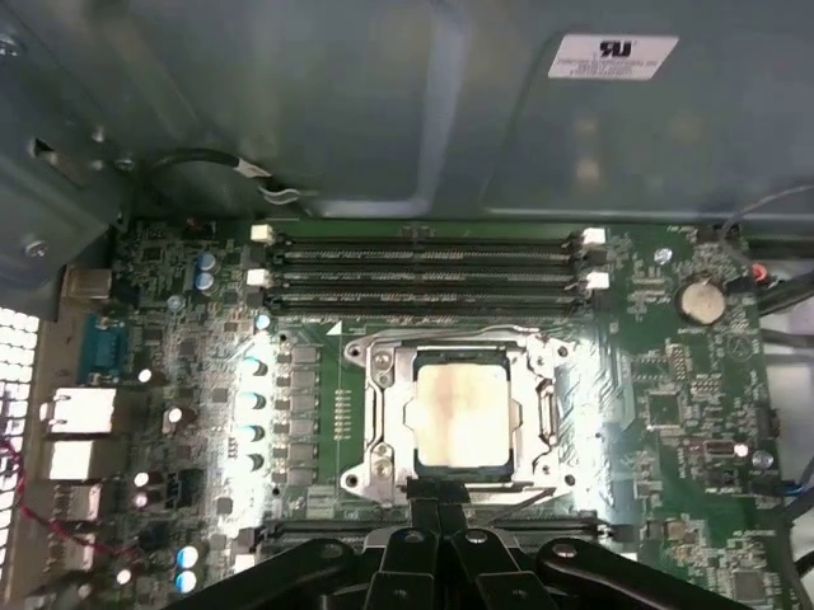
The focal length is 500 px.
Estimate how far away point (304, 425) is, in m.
0.217
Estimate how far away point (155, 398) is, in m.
0.223
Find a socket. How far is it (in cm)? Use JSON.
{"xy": [383, 404], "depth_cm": 22.1}
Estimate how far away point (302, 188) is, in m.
0.223
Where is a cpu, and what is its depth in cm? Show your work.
Location: (462, 412)
Edge pixels: (459, 350), (459, 475)
Apparent size = 475 - 350 = 125 px
Real size ≈ 5.4 cm
Distance from the camera = focal length · real size / apparent size = 500 · 5.4 / 125 = 21.6 cm
